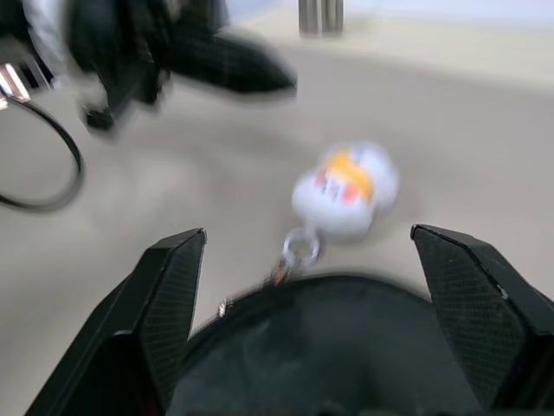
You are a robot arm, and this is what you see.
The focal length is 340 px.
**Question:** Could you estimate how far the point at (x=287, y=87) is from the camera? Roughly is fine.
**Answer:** It's about 7 in away.

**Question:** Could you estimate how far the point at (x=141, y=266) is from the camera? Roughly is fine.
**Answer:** It's about 3 in away.

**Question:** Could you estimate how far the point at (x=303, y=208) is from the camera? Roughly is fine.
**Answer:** It's about 8 in away.

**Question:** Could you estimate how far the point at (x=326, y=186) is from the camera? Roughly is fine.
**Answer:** It's about 8 in away.

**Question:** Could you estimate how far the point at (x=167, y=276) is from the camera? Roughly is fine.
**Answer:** It's about 3 in away.

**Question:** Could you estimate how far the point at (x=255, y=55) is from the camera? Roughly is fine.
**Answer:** It's about 7 in away.

